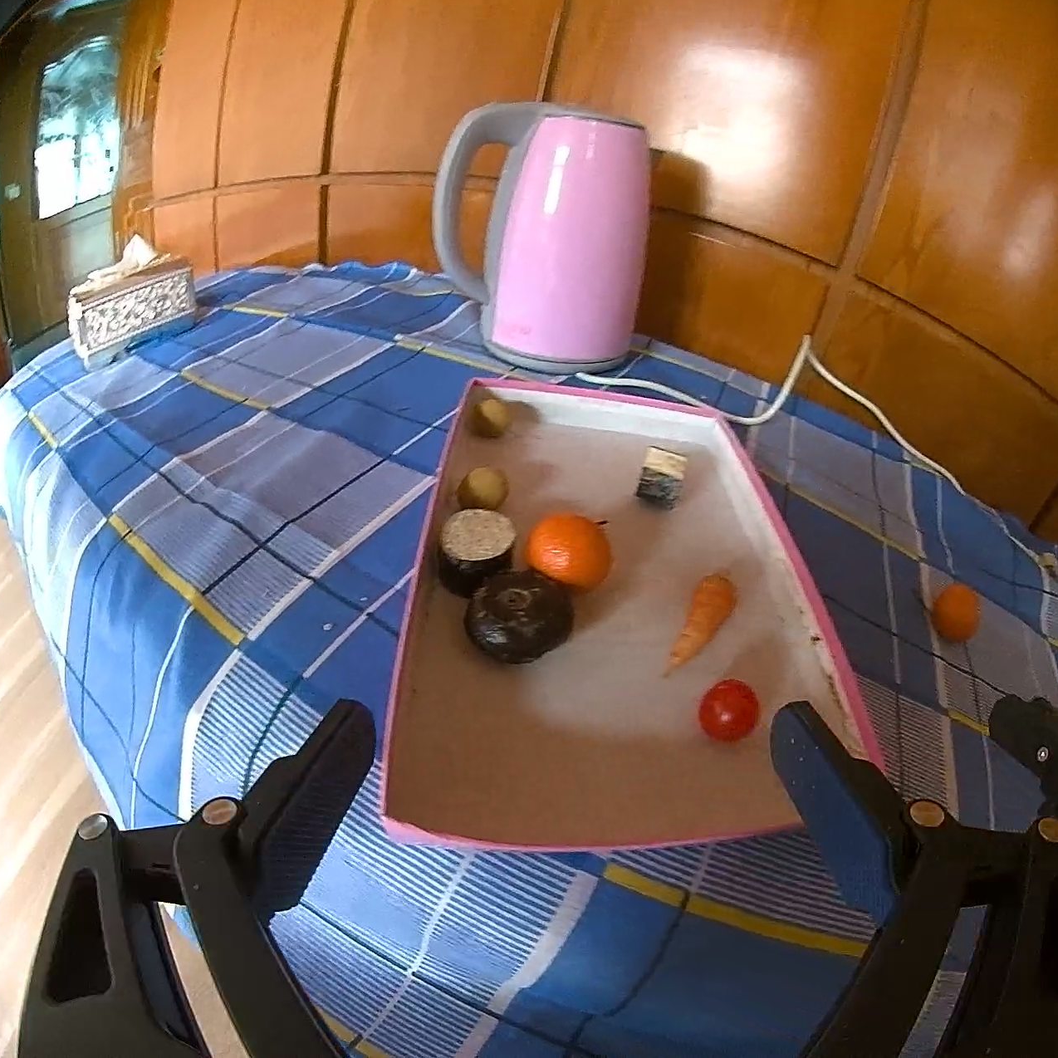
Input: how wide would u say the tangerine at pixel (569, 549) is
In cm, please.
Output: 3.9 cm
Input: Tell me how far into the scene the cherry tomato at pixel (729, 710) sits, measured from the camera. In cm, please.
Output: 18.6 cm
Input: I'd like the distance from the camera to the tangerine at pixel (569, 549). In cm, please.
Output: 22.1 cm
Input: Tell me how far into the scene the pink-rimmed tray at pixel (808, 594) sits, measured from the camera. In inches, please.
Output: 9.3 in
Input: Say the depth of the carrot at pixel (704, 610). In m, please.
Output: 0.229 m
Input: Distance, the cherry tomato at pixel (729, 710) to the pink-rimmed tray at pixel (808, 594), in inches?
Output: 3.4 in
